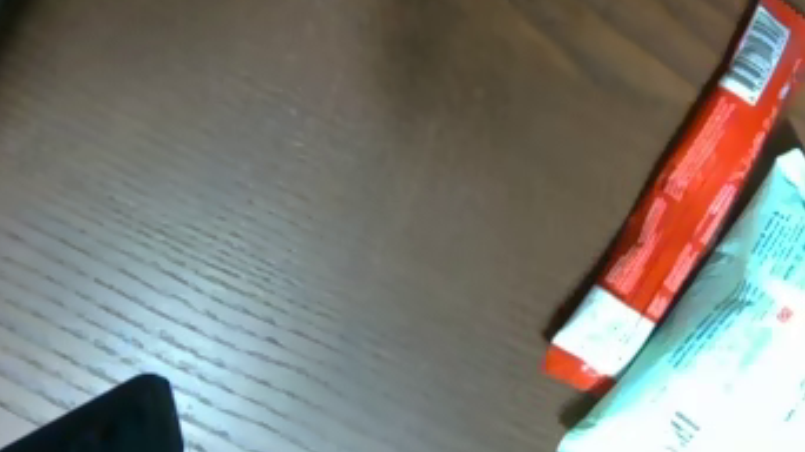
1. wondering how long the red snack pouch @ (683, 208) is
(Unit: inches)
6 in
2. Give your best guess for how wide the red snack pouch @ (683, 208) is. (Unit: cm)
3 cm
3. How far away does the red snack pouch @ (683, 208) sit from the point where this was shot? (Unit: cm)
27 cm
